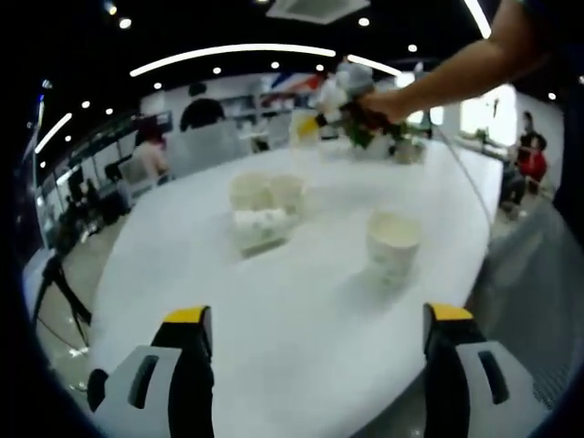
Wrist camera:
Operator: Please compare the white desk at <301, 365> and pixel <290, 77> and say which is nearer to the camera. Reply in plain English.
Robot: The white desk at <301, 365> is nearer the lens.
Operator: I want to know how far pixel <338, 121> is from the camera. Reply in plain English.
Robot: 0.340m from the camera.
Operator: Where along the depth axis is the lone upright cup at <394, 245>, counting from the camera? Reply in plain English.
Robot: Roughly 0.185m from the viewpoint.
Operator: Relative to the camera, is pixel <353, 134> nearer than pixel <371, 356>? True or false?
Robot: false
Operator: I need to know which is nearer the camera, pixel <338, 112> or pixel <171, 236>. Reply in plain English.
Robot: Pixel <338, 112> is closest.
